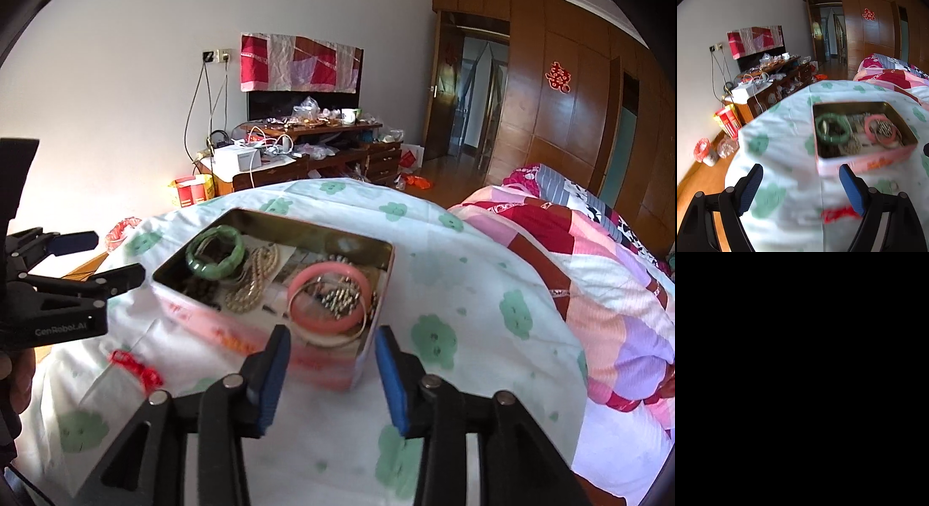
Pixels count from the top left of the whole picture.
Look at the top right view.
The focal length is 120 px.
Question: Check whether the floral cloth located at (780, 147) lies at a greater depth than the open tin located at (863, 163). Return a boolean.
Answer: True

Question: Depth estimate for pixel (728, 96), please. (in mm)
Answer: 1098 millimetres.

Question: What's the camera's distance to pixel (833, 182), in mm?
Answer: 165 millimetres.

